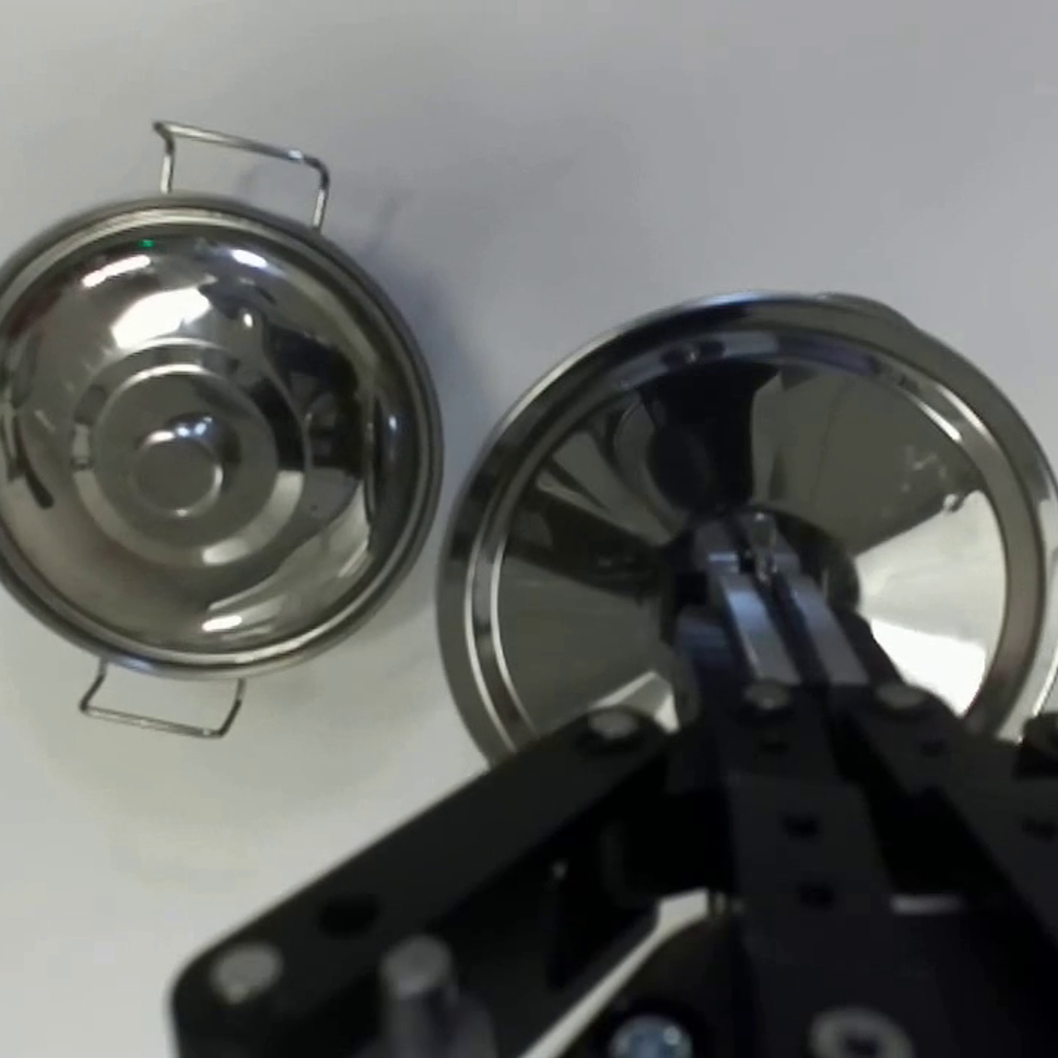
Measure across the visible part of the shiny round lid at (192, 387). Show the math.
Physical size ≈ 10.0 cm
Endpoints: (192, 194), (192, 673)
Size in the image = 673 - 194 = 479 px
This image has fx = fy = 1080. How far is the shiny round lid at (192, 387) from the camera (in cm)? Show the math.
Depth = focal length * physical size / size in the image = 1080 * 10.0 / 479 = 22.5 cm
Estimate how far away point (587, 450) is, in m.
0.18
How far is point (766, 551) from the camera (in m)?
0.17
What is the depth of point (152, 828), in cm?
28.7
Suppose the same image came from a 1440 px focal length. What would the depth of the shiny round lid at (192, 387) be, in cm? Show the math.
Depth = focal length * physical size / size in the image = 1440 * 10.0 / 479 = 30.1 cm
